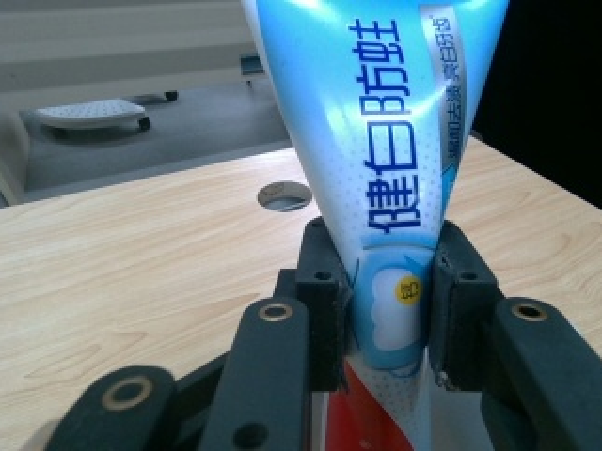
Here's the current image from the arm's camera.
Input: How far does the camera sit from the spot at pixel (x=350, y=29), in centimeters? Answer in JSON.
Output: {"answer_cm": 8.4}
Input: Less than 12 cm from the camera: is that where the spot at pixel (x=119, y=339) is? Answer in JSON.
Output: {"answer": false}
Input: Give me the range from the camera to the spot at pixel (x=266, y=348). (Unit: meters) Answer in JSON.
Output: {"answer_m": 0.063}
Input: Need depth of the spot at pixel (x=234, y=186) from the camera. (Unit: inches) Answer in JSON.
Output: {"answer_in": 15.3}
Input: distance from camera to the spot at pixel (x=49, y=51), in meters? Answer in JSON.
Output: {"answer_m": 1.215}
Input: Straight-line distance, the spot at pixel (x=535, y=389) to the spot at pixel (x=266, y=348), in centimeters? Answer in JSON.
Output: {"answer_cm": 3.9}
